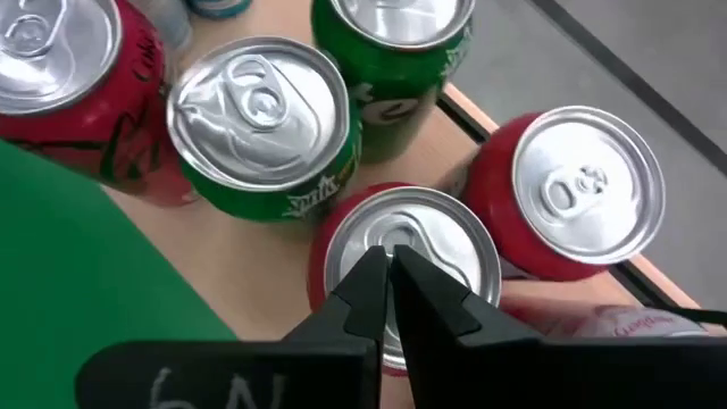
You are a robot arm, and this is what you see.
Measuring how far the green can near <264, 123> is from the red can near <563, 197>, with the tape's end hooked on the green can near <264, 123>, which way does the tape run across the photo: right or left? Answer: right
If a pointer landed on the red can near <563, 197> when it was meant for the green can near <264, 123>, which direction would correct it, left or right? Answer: left
